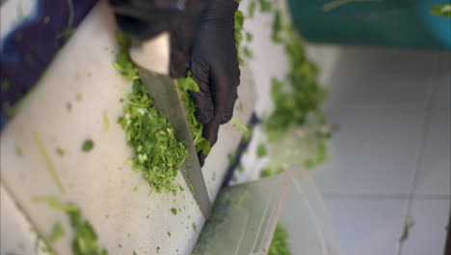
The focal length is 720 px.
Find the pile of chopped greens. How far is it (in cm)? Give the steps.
Pixel: (147, 130)
Edge pixels: (119, 34), (169, 190)
Size in the image = sqrt((169 - 119)^2 + (190 - 34)^2) = 164 px
True size: about 18.9 cm
Distance from the camera = focal length * true size / size in the image = 720 * 18.9 / 164 = 83.0 cm
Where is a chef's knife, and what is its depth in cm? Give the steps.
Pixel: (171, 108)
Edge pixels: (147, 41), (207, 216)
Size in the image = sqrt((207 - 147)^2 + (216 - 41)^2) = 185 px
True size: about 20.8 cm
Distance from the camera = focal length * true size / size in the image = 720 * 20.8 / 185 = 81.0 cm
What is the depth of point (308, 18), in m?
1.23
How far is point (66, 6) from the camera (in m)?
0.74
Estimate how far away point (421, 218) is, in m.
1.07
